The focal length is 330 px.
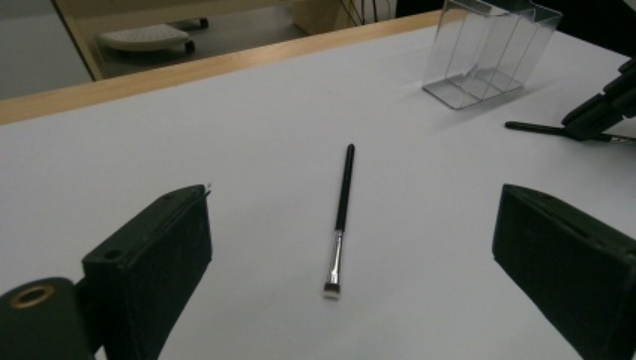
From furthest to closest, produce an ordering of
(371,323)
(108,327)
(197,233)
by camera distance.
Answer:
(371,323)
(197,233)
(108,327)

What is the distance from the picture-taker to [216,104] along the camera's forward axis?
1.154 ft

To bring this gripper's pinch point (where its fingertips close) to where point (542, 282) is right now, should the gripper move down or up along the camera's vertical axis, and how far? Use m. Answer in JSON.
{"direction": "down", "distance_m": 0.018}

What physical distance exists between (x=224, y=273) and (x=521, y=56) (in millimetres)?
370

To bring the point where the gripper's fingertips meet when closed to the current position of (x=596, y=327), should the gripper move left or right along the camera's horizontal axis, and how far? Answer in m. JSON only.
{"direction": "right", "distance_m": 0.046}

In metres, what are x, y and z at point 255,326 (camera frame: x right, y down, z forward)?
(-0.037, 0.086, 0.191)

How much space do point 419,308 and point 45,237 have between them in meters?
0.26

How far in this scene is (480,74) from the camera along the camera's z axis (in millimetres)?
334

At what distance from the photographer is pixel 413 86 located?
39.4 cm

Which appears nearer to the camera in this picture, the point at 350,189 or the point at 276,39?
the point at 350,189

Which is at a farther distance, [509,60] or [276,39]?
[276,39]

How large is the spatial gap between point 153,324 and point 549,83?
501mm

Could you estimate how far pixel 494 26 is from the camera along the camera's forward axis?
0.29 metres

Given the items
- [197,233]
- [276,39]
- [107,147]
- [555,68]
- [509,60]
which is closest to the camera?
[197,233]

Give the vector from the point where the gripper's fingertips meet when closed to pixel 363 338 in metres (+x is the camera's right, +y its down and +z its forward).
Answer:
(0.016, 0.084, 0.074)

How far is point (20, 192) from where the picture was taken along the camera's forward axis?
0.837 feet

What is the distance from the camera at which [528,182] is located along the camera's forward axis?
0.930ft

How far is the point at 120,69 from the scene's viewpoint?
62.72 inches

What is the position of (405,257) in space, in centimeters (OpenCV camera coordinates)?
(6.1, 5.4, 22.7)

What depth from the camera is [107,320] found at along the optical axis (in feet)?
0.20

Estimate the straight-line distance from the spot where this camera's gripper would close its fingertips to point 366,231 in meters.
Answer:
0.13

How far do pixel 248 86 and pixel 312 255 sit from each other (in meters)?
0.24

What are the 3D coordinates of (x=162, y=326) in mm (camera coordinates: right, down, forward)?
(-34, 32, 70)

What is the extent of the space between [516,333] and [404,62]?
0.35m

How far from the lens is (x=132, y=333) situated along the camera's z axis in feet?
0.20

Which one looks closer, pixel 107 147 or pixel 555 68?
pixel 107 147

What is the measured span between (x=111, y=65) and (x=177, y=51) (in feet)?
1.07
